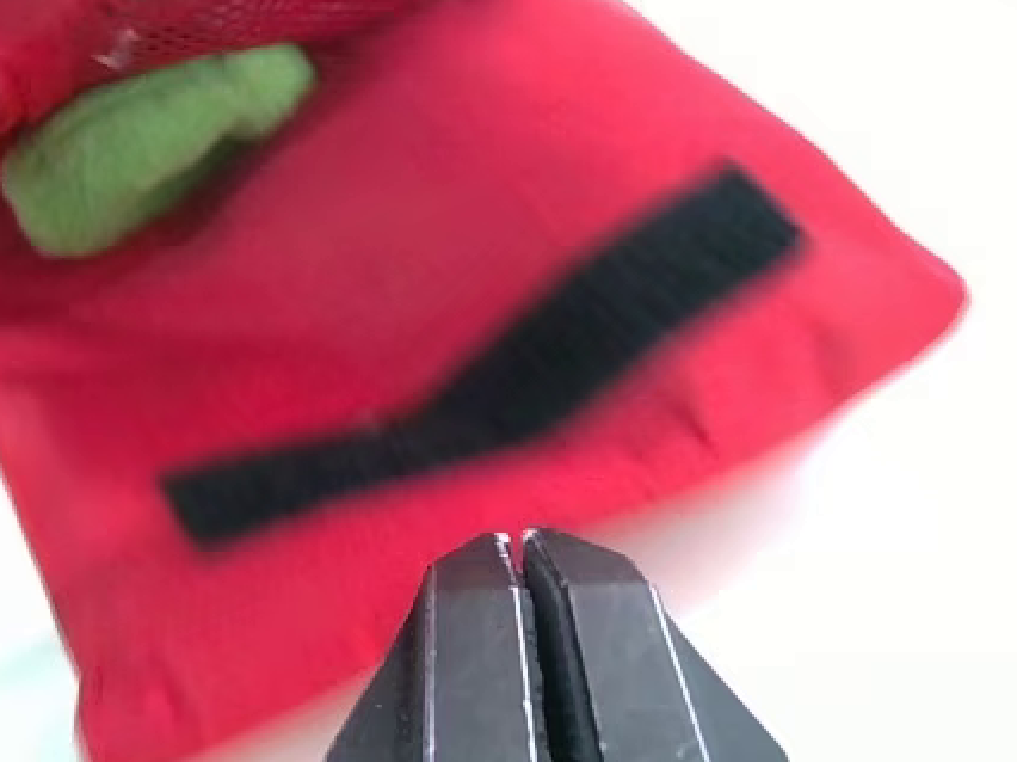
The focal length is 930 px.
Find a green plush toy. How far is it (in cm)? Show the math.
Location: (130, 149)
Edge pixels: (19, 220), (294, 48)
Size in the image = √((294 − 19)² + (220 − 48)²) = 324 px
True size ≈ 6.0 cm
Distance from the camera = focal length × true size / size in the image = 930 × 6.0 / 324 = 17.2 cm
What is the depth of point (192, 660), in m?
0.14
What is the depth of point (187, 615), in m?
0.14
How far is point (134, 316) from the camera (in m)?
0.17
